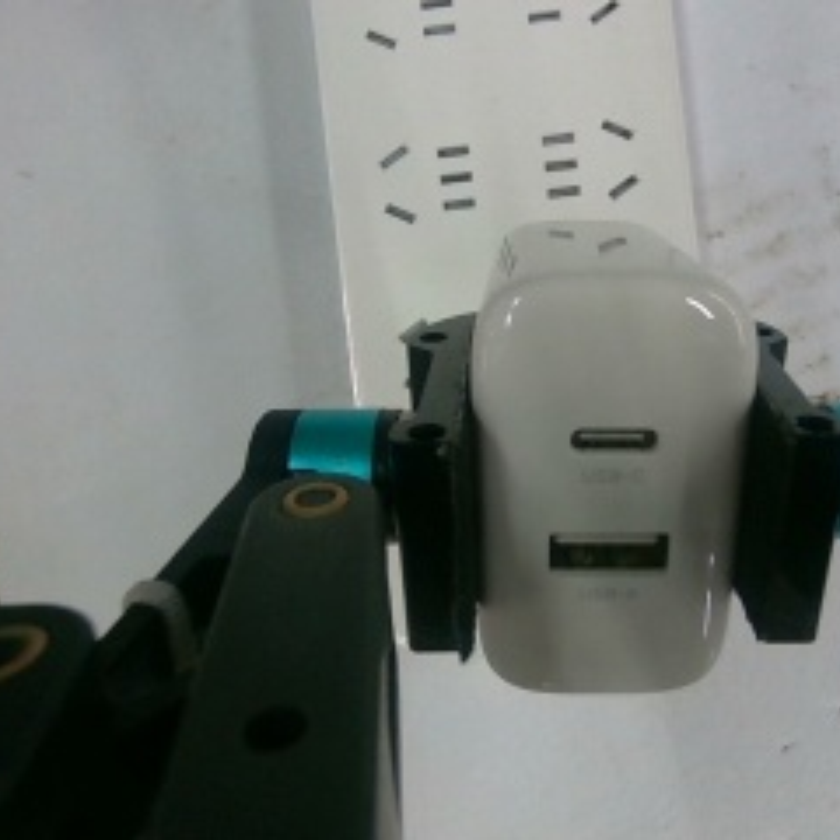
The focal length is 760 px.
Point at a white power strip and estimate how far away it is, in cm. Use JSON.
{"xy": [505, 103], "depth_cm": 18.1}
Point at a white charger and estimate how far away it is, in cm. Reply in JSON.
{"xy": [614, 341], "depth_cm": 8.7}
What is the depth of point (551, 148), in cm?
18.1
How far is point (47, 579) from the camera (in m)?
0.218
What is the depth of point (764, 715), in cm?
21.3
